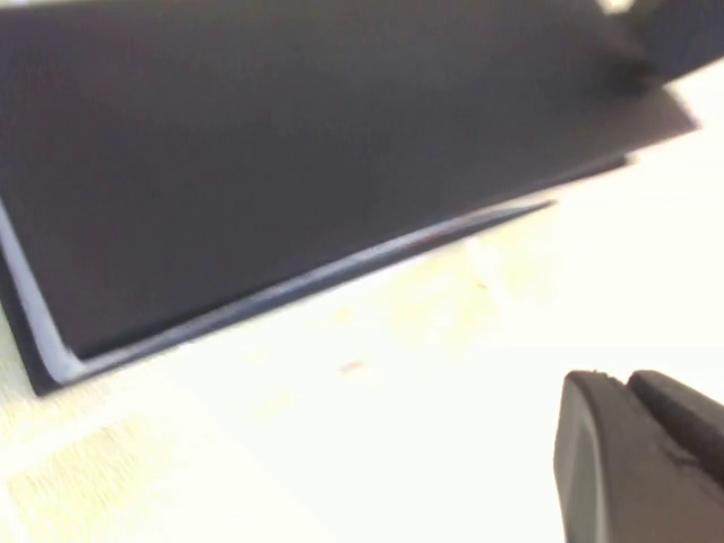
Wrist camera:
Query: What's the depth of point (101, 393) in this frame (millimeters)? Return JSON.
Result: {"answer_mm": 150}
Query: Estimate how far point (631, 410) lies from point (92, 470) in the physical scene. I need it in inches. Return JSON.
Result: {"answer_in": 4.3}
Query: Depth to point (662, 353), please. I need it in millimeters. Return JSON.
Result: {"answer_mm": 240}
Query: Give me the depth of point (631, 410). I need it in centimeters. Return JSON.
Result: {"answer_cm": 9.6}
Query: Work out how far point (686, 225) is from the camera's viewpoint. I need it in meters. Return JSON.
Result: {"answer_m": 0.260}
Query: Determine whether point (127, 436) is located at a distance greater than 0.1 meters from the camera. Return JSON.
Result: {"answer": true}
